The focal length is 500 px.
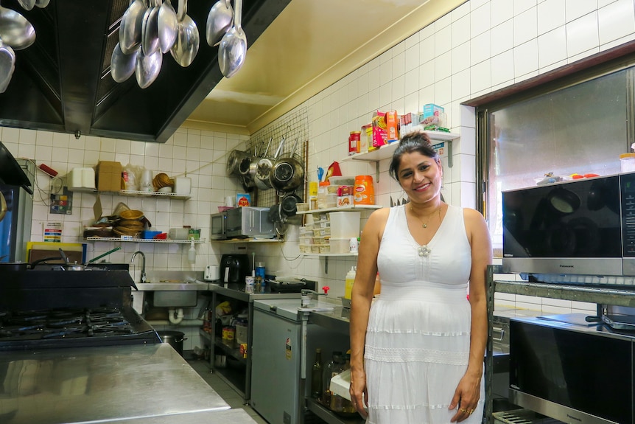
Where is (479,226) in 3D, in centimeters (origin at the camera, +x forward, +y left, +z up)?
(167, -55, -5)

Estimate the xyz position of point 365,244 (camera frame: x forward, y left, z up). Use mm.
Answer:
(1805, -175, -118)

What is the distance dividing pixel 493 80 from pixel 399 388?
1.72m

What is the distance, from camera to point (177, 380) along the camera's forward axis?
1089 mm

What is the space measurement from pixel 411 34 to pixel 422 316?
221 cm

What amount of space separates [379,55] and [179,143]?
3.07 m

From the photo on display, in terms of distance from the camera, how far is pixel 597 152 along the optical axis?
2.20m

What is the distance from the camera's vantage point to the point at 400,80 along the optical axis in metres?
3.29

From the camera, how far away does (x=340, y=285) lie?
388cm

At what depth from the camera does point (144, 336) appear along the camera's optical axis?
5.06 feet

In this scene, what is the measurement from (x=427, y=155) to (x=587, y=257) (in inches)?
23.5

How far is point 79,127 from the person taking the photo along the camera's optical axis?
2.04 meters

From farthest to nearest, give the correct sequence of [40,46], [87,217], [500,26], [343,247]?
[87,217]
[343,247]
[500,26]
[40,46]

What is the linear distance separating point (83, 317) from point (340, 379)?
1.09 meters

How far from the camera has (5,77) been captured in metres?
0.93

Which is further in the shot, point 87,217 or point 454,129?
point 87,217

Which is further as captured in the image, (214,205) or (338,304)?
(214,205)

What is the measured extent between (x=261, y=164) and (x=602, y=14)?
11.5 ft

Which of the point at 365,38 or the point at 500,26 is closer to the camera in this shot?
the point at 500,26

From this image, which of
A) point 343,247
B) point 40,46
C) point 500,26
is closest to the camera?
point 40,46

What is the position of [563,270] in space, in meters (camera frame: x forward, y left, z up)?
(1.65, -0.82, -0.19)

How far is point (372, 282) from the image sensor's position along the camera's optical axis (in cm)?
180

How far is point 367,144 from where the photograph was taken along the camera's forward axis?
3.21 m
